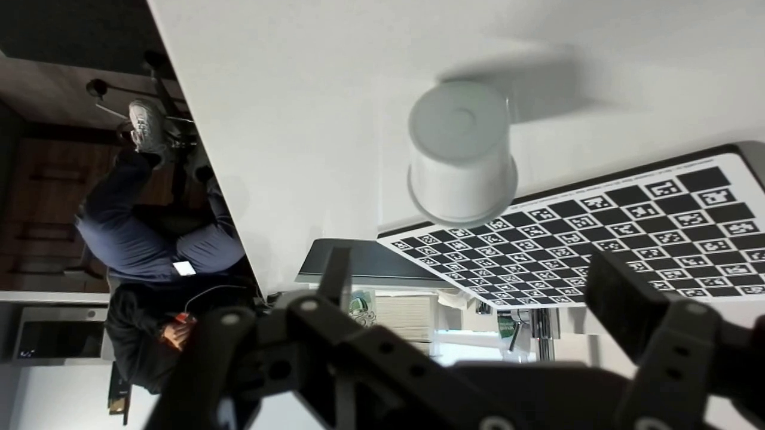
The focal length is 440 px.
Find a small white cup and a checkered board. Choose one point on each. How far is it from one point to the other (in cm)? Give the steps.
Small white cup: pixel (463, 172), depth ≈ 16.0 cm
Checkered board: pixel (676, 217), depth ≈ 28.3 cm
Gap across the image ≈ 15.9 cm
Depth gap = 28.3 - 16.0 = 12.3 cm
Total distance = √(gap across the image² + depth gap²) = √(15.9² + 12.3²) = 20.1 cm
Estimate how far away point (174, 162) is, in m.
1.958
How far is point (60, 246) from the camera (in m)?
2.201
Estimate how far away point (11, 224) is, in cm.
216.3
